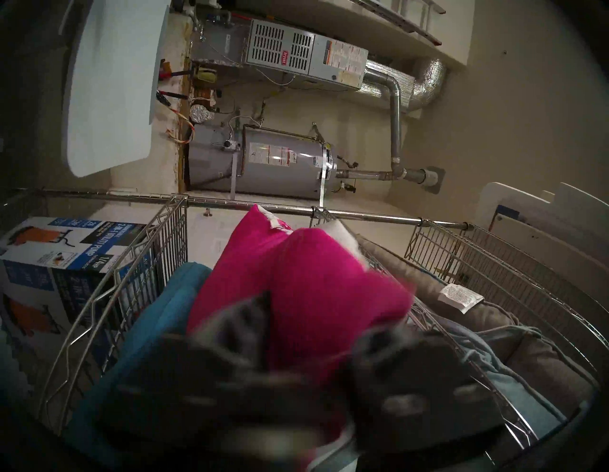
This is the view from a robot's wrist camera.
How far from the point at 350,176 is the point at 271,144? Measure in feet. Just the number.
3.2
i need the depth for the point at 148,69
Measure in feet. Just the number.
2.0
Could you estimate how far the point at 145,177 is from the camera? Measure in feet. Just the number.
5.9
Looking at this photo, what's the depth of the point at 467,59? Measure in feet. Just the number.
6.4
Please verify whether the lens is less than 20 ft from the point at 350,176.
Yes.
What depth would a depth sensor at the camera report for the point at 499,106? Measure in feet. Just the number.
5.6
